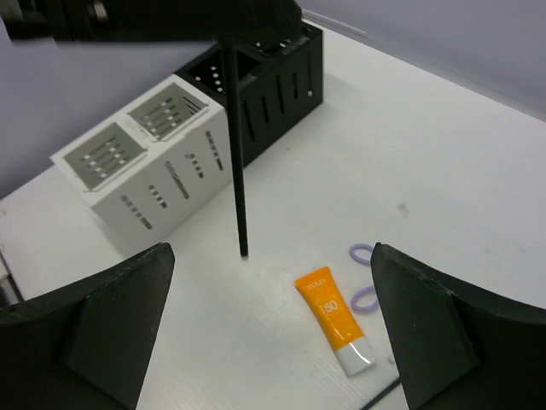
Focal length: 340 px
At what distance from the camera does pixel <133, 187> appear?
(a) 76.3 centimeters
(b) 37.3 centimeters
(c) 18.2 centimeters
b
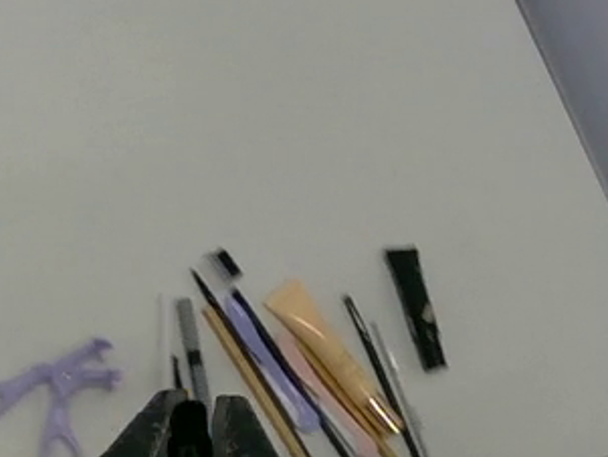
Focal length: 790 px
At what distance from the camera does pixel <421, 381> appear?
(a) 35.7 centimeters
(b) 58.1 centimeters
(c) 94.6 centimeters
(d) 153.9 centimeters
b
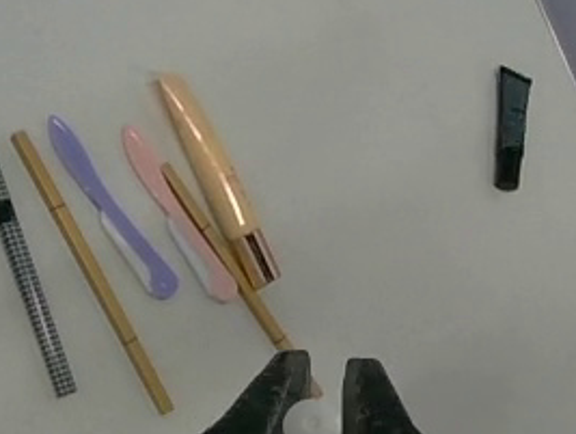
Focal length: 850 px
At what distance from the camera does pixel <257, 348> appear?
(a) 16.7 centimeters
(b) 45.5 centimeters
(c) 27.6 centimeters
b
